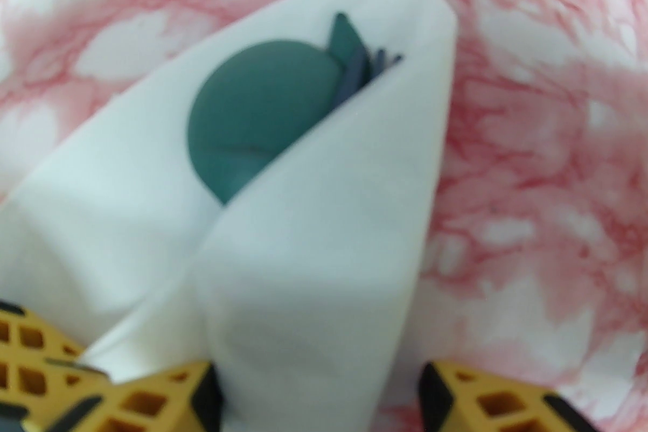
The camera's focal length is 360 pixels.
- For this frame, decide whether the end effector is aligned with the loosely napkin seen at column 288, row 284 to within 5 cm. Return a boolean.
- true
